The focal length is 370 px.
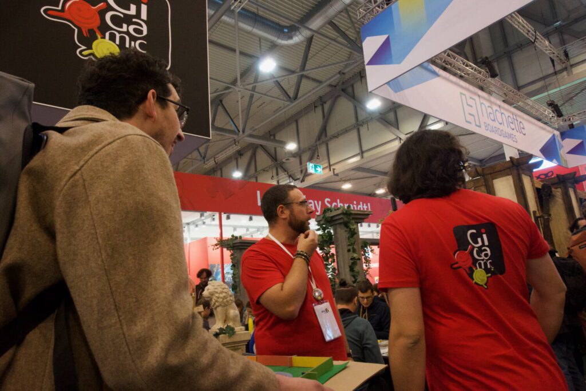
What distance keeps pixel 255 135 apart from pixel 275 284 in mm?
13527

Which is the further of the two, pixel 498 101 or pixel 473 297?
pixel 498 101

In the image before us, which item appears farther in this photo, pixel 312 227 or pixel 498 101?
pixel 312 227

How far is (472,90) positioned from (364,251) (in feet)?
8.40

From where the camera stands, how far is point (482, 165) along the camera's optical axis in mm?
13680

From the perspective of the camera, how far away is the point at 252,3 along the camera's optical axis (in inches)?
315

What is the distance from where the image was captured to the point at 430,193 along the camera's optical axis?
4.42 feet

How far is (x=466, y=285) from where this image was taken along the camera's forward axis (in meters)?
1.20

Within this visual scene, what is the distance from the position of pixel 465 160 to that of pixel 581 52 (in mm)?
10524

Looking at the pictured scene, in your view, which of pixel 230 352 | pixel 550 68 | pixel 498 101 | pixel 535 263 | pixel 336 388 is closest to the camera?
pixel 230 352

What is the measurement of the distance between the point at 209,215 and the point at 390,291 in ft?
40.8

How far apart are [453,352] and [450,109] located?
3.19 m

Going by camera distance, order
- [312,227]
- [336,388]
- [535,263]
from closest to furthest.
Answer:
[336,388]
[535,263]
[312,227]

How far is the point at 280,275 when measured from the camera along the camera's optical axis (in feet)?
5.53

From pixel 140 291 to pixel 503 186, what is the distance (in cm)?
529

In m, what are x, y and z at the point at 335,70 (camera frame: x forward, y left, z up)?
(11.78, -1.35, 4.02)

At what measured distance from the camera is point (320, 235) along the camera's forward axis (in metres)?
5.04

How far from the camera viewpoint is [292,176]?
14.6m

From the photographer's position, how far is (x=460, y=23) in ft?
8.36

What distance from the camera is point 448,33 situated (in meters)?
2.60

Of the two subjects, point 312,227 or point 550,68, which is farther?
point 312,227

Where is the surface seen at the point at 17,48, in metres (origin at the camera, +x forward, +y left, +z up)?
(1.51, 1.13, 0.61)

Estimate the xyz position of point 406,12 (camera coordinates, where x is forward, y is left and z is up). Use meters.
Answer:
(2.90, -0.89, 1.45)
